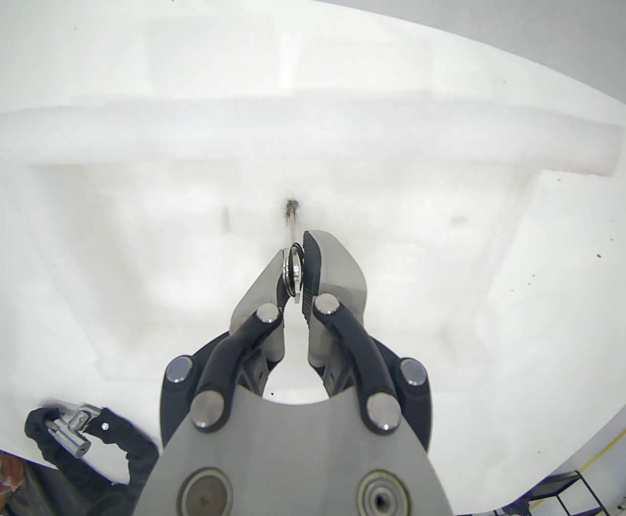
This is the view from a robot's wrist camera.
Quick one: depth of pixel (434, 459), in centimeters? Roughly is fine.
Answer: 27 centimeters
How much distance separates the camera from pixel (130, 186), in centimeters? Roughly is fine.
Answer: 15 centimeters
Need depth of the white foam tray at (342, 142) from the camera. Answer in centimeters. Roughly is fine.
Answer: 12 centimeters
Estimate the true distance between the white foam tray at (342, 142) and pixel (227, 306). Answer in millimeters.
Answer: 143 millimeters
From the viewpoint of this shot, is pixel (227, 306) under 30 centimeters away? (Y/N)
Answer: Y
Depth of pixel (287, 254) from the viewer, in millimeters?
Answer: 111 millimeters
